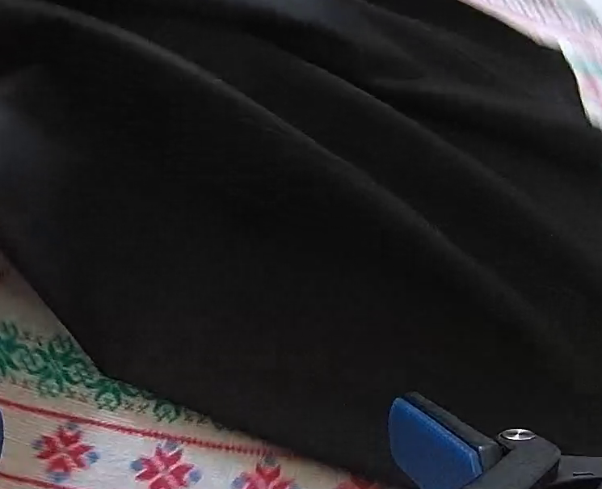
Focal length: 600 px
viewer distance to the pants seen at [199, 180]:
211 mm.
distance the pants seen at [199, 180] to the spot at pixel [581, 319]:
168 mm.
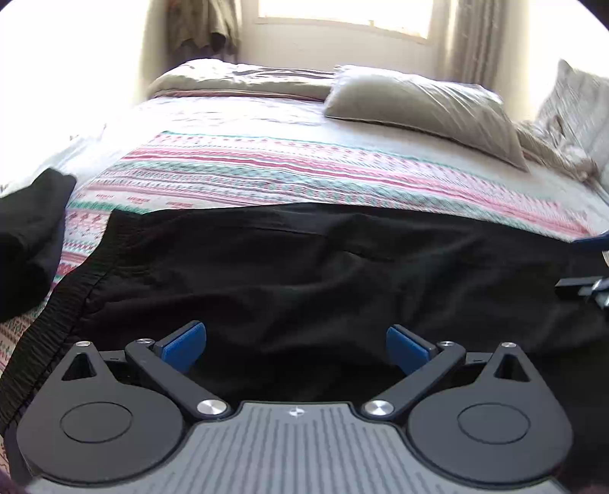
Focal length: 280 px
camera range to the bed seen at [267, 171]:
415 mm.
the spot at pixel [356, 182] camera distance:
414 mm.
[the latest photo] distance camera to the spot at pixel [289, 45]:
1755 mm.
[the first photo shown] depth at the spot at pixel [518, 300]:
228 mm.
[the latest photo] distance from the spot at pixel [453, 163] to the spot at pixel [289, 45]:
1961 mm.
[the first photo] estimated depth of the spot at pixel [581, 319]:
238 mm.
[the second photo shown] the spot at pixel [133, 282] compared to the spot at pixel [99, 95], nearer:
The spot at pixel [133, 282].
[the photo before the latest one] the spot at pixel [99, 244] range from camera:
187 mm.
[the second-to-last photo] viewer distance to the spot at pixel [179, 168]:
211 mm.
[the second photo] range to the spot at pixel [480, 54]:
1470 mm.
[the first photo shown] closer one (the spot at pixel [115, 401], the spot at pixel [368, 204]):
The spot at pixel [115, 401].
